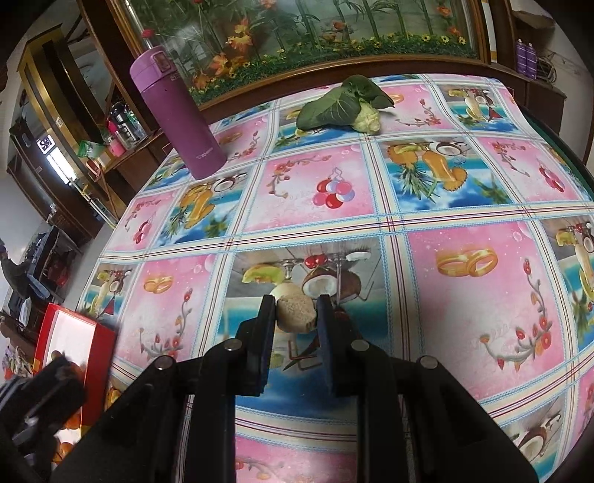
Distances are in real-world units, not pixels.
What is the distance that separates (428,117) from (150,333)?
1.448 feet

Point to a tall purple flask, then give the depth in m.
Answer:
(178,119), 0.254 m

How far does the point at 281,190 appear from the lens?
24.1 cm

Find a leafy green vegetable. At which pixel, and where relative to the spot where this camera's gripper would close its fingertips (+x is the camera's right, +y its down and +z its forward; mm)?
[343, 102], offset (63, -220, 120)

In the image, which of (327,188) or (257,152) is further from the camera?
(257,152)

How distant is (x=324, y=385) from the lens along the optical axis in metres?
0.116

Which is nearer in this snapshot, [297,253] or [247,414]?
[247,414]

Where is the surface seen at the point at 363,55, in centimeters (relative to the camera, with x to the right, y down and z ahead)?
(32.4, -88.9, 76.4)

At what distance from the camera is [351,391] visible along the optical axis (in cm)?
6.3

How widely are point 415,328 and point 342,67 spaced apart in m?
1.109

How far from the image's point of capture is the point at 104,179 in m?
1.265

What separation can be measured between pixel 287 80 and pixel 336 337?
1.149 metres

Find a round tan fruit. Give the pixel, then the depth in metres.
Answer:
(297, 312), 0.119 metres

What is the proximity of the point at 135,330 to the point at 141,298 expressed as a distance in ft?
0.130

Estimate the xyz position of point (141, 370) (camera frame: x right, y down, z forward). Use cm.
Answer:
(-14.4, 11.7, 15.5)

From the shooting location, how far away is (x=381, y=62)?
0.737 metres

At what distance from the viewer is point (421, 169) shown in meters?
0.197

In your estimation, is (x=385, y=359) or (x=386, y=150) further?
(x=386, y=150)

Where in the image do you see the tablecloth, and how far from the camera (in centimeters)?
(483, 260), 12.3 centimeters

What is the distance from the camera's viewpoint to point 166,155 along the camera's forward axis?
1.193m

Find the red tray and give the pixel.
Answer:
(74, 334)

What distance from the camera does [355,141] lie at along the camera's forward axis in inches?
10.27
